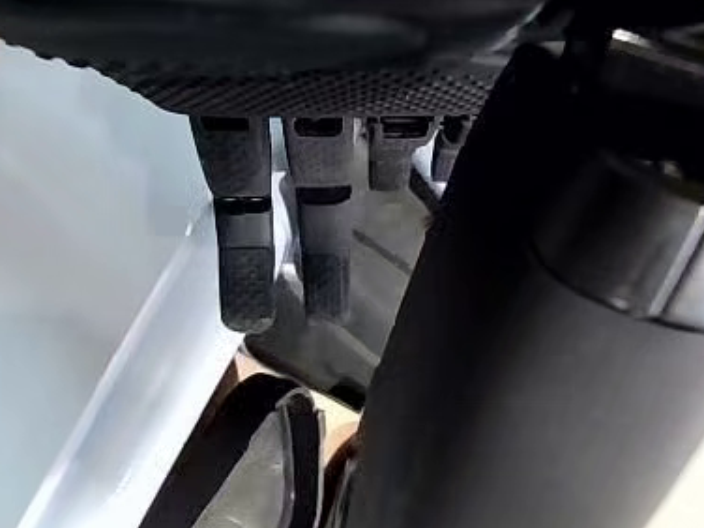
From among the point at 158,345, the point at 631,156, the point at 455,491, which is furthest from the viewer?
the point at 158,345

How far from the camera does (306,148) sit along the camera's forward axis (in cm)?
15.1

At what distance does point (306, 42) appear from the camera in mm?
57

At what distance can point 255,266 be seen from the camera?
0.18 m

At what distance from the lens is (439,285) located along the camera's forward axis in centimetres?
6.6

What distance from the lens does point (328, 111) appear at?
0.09 meters

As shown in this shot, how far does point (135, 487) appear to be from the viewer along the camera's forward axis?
197 mm

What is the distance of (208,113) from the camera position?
91 millimetres

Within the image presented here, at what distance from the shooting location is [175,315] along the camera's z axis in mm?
196

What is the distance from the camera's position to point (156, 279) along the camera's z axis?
221 millimetres

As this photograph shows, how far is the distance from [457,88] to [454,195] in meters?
0.03

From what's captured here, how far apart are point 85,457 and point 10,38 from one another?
0.17 metres

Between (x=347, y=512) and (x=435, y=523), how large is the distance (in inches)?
0.80

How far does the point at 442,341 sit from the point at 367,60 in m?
0.03

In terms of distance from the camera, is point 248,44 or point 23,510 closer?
point 248,44

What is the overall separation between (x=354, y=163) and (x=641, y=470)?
0.12 m

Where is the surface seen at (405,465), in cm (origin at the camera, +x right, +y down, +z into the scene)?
(0.7, 2.6, 7.6)

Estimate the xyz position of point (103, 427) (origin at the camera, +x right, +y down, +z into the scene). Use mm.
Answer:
(-85, 56, 198)

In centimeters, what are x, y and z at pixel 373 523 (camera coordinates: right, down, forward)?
(0.3, 3.7, 8.4)

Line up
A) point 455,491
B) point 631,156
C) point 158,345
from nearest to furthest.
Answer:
point 631,156 < point 455,491 < point 158,345

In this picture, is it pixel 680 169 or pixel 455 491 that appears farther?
pixel 455 491

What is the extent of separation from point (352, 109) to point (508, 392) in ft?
0.17

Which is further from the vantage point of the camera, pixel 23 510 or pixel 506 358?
pixel 23 510
